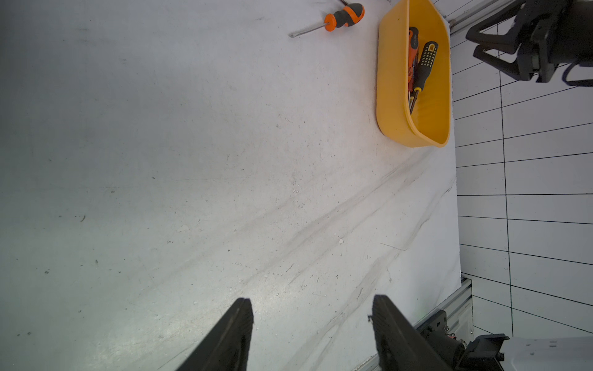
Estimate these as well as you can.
Would the yellow plastic storage box near x=394, y=117 have to move rightward in the picture to reach its centre? Answer: no
If the robot turns its camera a little to the right, does the yellow plastic storage box near x=394, y=117 move toward the middle of the view? Answer: yes
